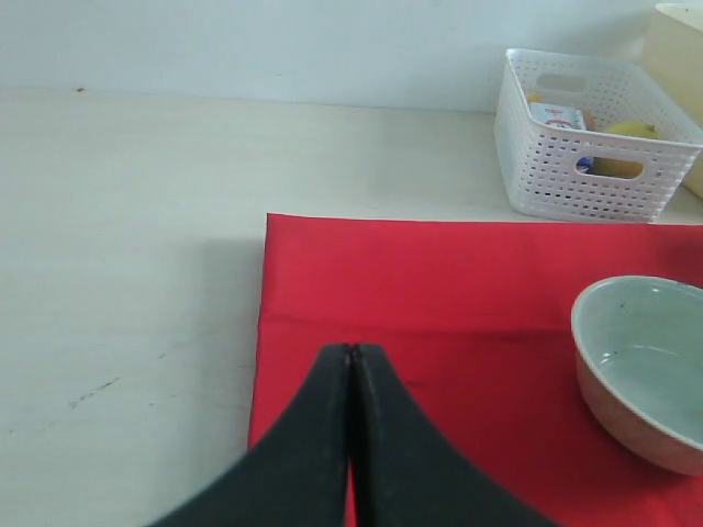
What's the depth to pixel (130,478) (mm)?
The depth is 270 millimeters.
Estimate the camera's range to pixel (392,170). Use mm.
Roughly 540 millimeters.
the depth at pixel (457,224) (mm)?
It's 430 millimeters away.
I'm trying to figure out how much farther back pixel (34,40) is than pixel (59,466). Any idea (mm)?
Pixel (34,40) sits 333 millimeters further back.
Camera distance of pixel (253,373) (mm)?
It's roughly 326 millimeters from the lens.
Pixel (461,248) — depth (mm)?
Close to 411 millimeters.
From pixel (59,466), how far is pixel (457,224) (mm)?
Roughly 306 millimeters in a straight line.
